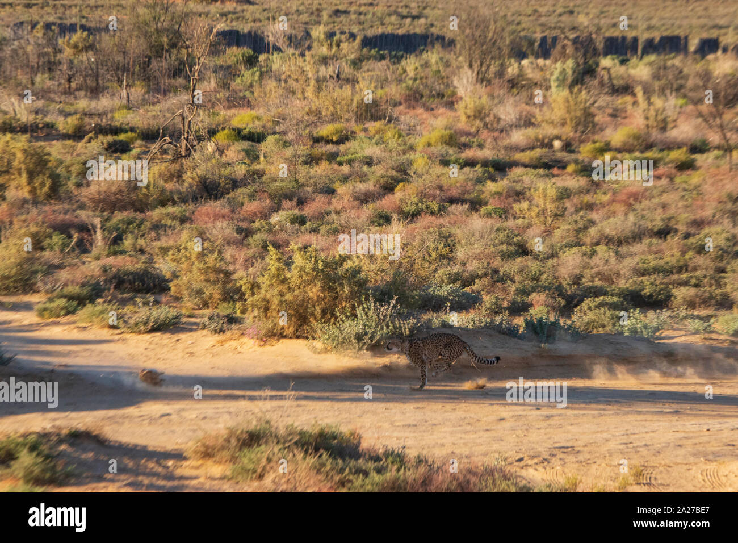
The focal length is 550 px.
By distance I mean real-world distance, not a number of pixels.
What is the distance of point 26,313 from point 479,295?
7.50 metres

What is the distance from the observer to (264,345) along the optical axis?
7566 millimetres

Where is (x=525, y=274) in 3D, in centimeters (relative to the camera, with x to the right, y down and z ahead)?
(321, 5, 1130)

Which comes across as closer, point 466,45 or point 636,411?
point 636,411

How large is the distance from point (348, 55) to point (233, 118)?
14.0 metres

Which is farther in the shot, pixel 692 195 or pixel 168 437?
pixel 692 195

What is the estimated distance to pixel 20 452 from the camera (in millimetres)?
4309

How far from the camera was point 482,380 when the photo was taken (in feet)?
23.1

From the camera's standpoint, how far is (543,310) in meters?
9.47

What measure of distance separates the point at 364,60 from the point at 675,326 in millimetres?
32324

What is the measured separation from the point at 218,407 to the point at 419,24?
5184cm

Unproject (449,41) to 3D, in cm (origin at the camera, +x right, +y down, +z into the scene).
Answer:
(681, -1933, 4644)

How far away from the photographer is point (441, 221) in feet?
47.4

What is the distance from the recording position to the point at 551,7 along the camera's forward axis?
61.3 meters

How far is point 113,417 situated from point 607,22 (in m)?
63.4

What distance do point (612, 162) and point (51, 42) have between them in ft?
101

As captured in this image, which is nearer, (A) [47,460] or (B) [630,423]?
(A) [47,460]

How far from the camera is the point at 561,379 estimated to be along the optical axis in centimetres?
743

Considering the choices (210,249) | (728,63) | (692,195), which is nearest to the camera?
(210,249)

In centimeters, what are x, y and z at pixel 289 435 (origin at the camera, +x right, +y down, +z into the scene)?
(-69, 143, 479)

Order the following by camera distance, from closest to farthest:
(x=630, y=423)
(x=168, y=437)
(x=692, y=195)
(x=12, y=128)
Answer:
(x=168, y=437) < (x=630, y=423) < (x=692, y=195) < (x=12, y=128)

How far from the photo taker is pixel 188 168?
16422mm

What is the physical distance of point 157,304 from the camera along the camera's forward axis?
29.6ft
